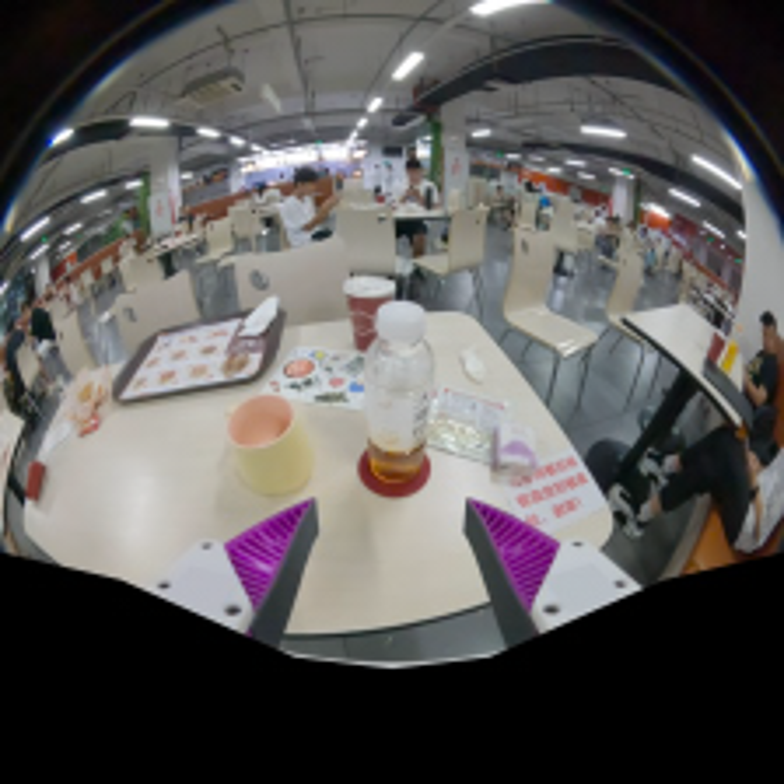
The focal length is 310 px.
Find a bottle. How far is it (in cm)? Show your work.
Pixel: (397, 369)
Opposite edges: (369, 392), (428, 392)
Apparent size = 428 - 369 = 59 px
Physical size ≈ 5.3 cm
Depth = focal length · physical size / apparent size = 310 · 5.3 / 59 = 27.8 cm
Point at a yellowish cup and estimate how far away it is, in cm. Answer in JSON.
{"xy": [274, 453], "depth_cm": 29.5}
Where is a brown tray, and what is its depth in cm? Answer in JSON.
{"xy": [267, 344], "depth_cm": 55.1}
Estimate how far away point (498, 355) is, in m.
0.57
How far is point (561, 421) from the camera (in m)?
1.49
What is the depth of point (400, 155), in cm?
605.9
